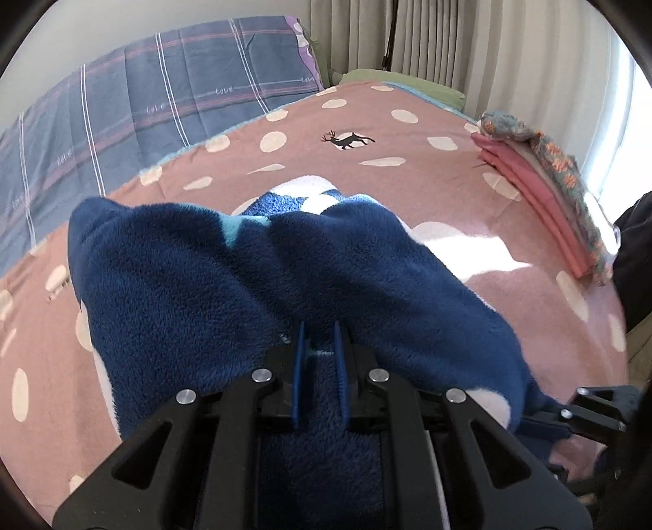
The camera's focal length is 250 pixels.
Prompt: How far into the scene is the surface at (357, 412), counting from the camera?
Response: 6.6 cm

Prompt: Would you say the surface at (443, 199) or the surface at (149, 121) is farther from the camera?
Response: the surface at (149, 121)

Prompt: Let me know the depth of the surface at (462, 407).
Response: 6.1 cm

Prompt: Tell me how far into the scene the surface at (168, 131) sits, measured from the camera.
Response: 58.3 cm

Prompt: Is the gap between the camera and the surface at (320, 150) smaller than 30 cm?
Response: no

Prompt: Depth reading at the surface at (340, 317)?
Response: 11.5 cm

